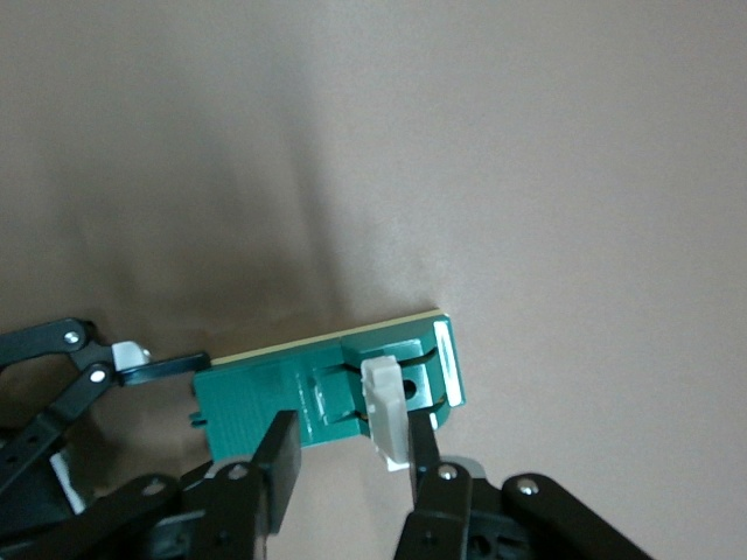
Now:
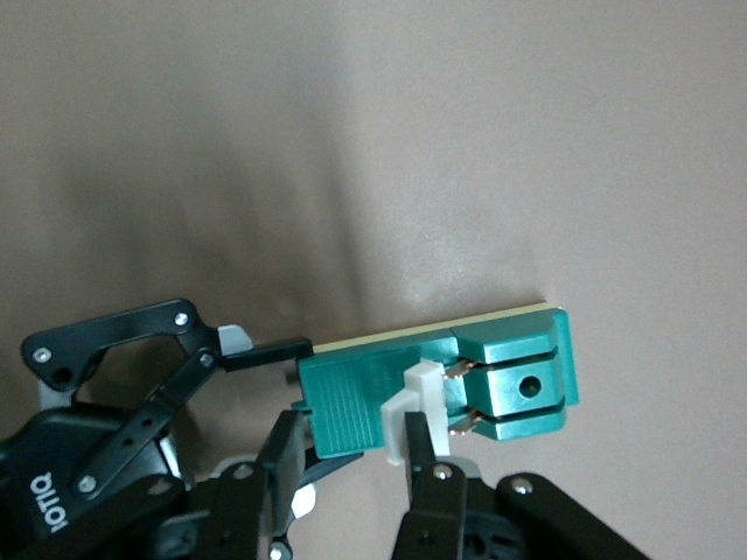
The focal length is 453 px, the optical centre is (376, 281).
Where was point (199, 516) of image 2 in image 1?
on the gripper
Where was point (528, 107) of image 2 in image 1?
[413, 127]
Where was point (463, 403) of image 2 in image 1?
[352, 406]
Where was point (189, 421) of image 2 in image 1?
[94, 435]
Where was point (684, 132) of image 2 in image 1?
[559, 148]
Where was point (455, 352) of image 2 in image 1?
[341, 360]
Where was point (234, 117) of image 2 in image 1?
[129, 140]
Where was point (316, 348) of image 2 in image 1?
[214, 361]
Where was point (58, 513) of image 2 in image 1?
out of view
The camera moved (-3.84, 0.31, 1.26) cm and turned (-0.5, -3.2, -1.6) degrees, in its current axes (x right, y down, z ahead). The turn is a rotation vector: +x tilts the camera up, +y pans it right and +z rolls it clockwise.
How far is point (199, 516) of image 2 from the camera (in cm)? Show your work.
In image 1: it moves with the camera, so can't triangulate
Depth by eye ≈ 10.7 cm
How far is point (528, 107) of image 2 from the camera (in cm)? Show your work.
In image 1: (413, 127)
Lens distortion: small
Corrected for the turn = (413, 127) rotated by (0.5, 3.2, 1.6) degrees = (443, 123)
Shift in x = 443 - 528 = -85 px
Pixels from centre = 443 - 376 = 67 px
Depth = (focal length · move right - pixels from centre · move ahead) / shift = (453 · (-3.84) - 67 · 1.26) / (-85) = (-1739.52 - 84.42) / (-85) = -1823.94 / (-85) = 21.5 cm
